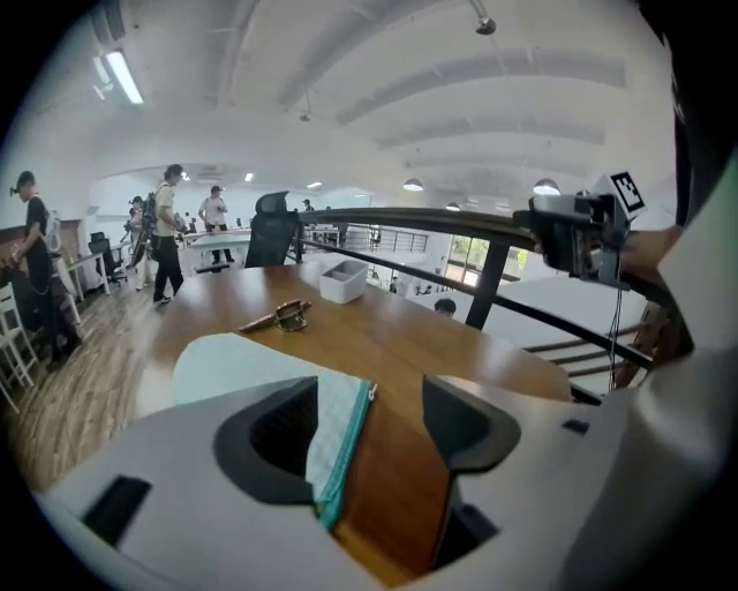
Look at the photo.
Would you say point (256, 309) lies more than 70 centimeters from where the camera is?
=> Nope.
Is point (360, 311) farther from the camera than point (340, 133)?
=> Nope.
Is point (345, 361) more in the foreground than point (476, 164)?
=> Yep.
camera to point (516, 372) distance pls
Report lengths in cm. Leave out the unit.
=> 23.5
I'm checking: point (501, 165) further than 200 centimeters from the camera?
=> Yep.
